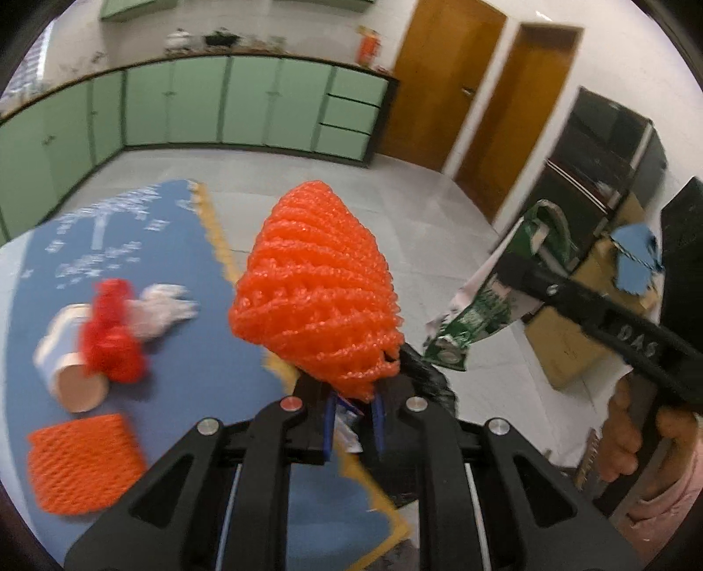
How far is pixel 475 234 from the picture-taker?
5.637 ft

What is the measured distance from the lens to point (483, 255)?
1.530 m

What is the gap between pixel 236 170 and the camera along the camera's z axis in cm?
147.2

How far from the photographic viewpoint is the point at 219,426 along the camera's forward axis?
0.061m

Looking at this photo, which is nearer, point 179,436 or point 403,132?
point 179,436

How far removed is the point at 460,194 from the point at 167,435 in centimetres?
254.7

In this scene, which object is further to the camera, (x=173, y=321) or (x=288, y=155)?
(x=288, y=155)

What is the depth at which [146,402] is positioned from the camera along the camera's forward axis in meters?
0.147

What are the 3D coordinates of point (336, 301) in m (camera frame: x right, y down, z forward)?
(-0.005, 0.004, 0.075)

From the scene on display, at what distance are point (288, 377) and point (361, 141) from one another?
6.452ft

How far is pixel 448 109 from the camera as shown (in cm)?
207.1

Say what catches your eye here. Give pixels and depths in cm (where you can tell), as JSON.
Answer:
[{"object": "flat orange foam net", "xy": [84, 461]}, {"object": "blue mat", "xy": [211, 351], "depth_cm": 20.0}, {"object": "white paper cup", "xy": [66, 360]}, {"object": "orange foam net sleeve", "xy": [314, 281]}, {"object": "red net", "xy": [112, 334]}, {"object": "dark bag", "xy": [429, 377], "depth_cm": 48.0}]

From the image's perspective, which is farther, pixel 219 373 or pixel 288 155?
pixel 288 155

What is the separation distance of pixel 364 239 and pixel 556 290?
94 millimetres

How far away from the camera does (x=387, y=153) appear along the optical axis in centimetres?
239.3

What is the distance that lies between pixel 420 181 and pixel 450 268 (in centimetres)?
115.8

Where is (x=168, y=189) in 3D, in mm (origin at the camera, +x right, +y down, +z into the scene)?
(-293, -157, 333)

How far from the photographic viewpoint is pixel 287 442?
6.4 centimetres
